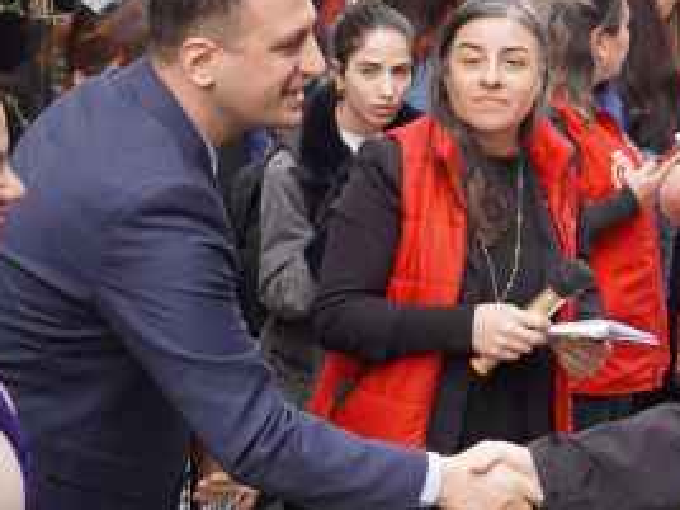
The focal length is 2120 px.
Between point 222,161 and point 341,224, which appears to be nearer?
point 341,224

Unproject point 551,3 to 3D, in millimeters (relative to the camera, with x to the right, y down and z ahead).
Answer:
(663, -786, 6590)

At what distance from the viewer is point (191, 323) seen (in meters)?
3.61

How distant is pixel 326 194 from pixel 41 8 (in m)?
1.77

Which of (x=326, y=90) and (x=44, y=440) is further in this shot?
(x=326, y=90)

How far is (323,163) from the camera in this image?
19.1ft

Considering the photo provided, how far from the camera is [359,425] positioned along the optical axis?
480cm

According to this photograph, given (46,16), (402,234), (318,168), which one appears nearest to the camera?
(402,234)

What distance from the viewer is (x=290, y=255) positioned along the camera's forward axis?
219 inches

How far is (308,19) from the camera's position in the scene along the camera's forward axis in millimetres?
3945

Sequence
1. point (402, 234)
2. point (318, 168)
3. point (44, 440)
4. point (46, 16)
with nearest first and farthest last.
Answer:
1. point (44, 440)
2. point (402, 234)
3. point (318, 168)
4. point (46, 16)

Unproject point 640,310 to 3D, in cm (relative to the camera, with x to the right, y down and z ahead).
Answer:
(89, 16, 622)

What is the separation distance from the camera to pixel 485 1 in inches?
198

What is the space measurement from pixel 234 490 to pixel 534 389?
74 cm

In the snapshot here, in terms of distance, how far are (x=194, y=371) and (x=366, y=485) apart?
468 millimetres

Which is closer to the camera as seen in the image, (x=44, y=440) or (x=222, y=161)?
(x=44, y=440)

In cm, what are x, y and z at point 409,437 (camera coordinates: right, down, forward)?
(16, 41, 471)

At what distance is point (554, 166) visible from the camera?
5.03 metres

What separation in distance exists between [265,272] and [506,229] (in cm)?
90

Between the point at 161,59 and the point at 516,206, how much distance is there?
51.4 inches

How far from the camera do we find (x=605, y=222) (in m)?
6.01

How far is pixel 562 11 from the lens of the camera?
6519 mm

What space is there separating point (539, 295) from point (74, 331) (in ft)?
4.86
